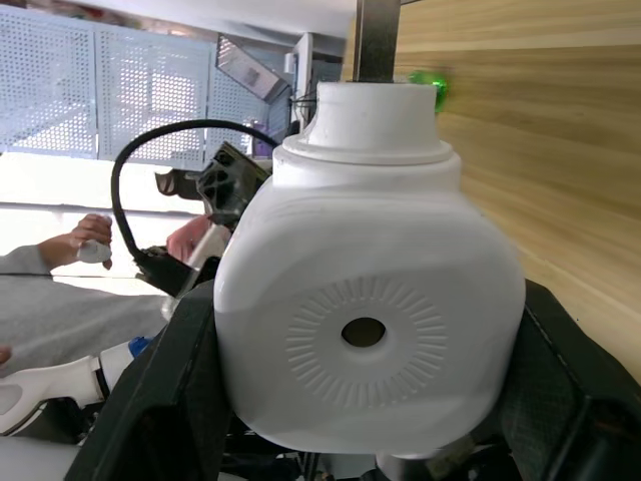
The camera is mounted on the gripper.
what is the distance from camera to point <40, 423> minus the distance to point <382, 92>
Roughly 255mm.
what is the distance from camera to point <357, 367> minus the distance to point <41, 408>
Roughly -245mm.
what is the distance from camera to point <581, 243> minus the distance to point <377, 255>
Roughly 187mm.
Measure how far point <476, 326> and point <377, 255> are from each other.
23mm or so.
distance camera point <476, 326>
I'd say 70mm.
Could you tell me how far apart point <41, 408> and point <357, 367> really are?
About 360mm apart.
